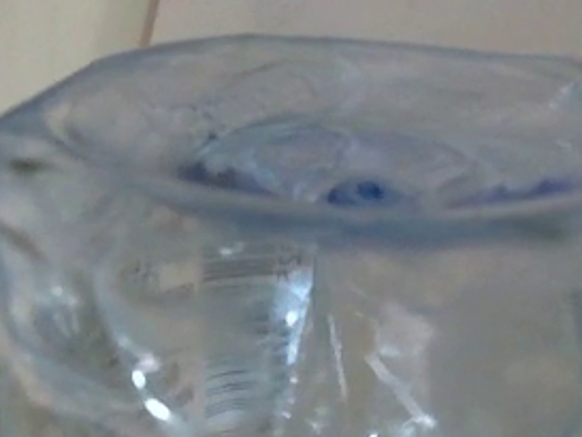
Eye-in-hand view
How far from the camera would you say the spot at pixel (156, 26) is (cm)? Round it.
70 cm or so.
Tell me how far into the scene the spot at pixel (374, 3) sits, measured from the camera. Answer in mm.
Roughly 451 mm.
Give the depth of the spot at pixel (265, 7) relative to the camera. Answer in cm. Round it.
About 55 cm from the camera.
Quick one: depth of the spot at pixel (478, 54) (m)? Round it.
0.37 m.
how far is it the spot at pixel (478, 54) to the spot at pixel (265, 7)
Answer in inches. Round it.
Around 8 in.
